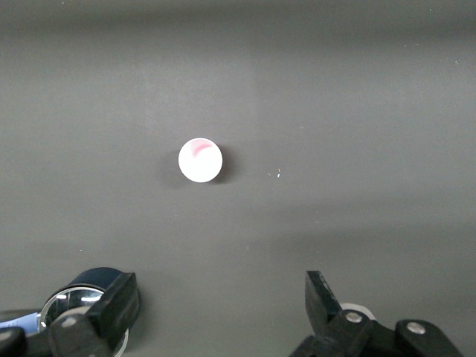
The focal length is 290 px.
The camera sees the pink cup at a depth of 0.518 m.
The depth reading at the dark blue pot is 0.553 m.
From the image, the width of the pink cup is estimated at 0.080 m.
